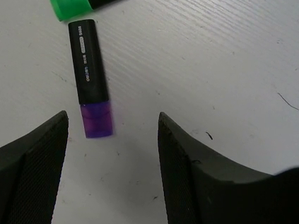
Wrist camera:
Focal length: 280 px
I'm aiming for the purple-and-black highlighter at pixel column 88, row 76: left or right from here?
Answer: Left
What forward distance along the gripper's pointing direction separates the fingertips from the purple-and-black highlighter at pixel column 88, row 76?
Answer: Roughly 78 millimetres
